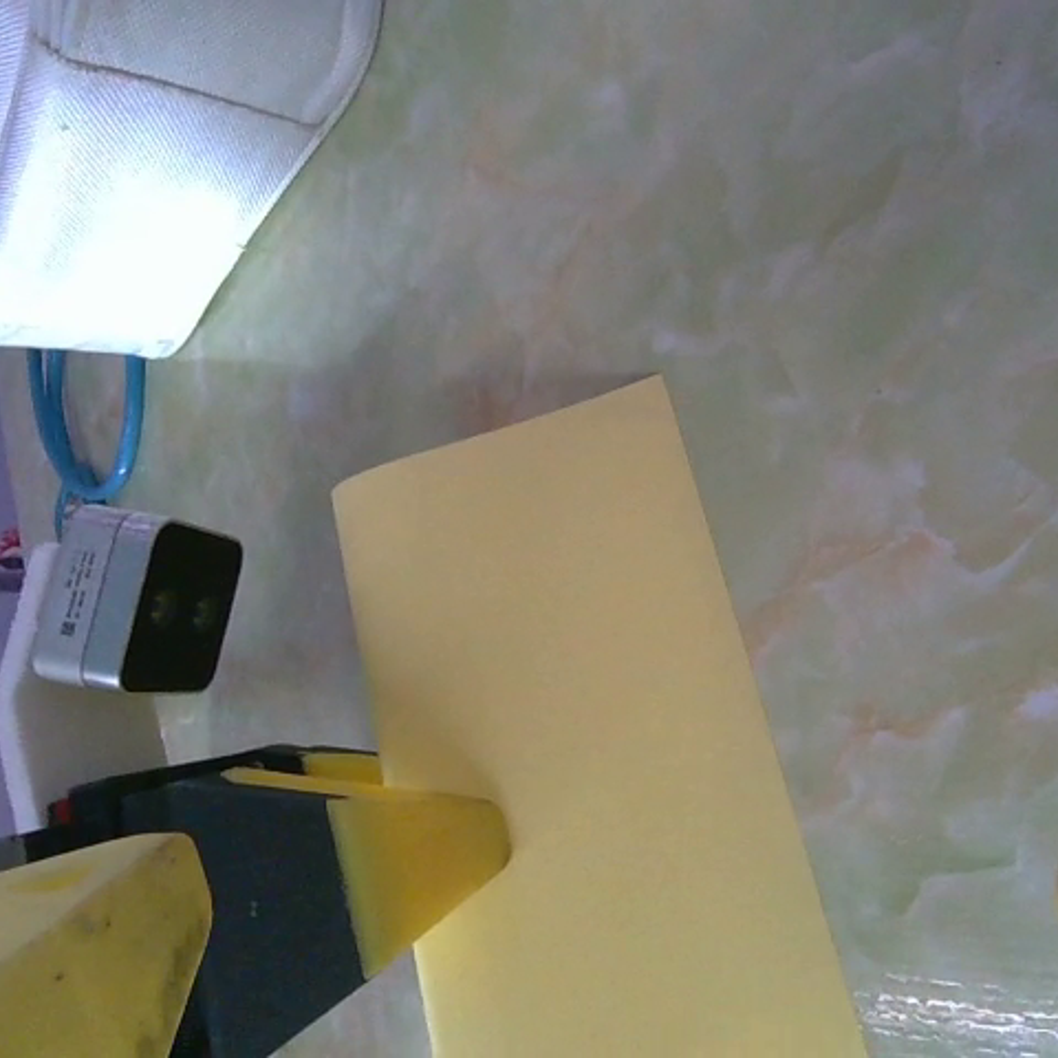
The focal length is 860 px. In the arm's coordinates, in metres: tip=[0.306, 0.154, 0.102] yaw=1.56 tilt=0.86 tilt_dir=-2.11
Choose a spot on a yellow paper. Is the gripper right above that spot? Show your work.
Yellow paper: at (560, 677)
Going straight down, the gripper lands at: (978, 708)
Offset right in the image ~ -0.094 m
Offset up in the image ~ -0.004 m
Image right, in the arm's axes = (cos(yaw), sin(yaw)) = (cos(1.56), sin(1.56)) = (0.011, 1.000)
Image up, in the arm's axes = (-sin(yaw), cos(yaw)) = (-1.000, 0.011)
Move = offset right * image right + offset up * image up = -0.094 * (0.011, 1.000) + (-0.004) * (-1.000, 0.011) = (0.003, -0.094) m
New position = tip + move = (0.306, 0.154) + (0.003, -0.094) = (0.309, 0.060) m
Length of the move = sqrt(0.003**2 + (-0.094)**2) = 0.094 m
Lined up (within 0.02 m)? 0.094 >= 0.02, so no
